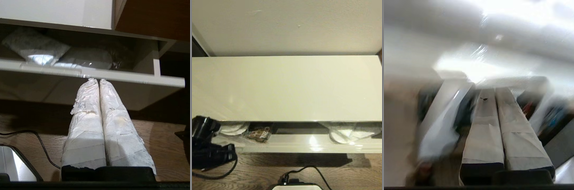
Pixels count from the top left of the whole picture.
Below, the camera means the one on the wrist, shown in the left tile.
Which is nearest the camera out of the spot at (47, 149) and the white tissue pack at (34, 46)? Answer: the white tissue pack at (34, 46)
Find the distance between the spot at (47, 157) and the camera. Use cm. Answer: ~80.3 centimeters
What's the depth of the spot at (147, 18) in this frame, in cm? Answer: ~32.0 centimeters
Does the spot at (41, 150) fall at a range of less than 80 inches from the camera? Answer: yes
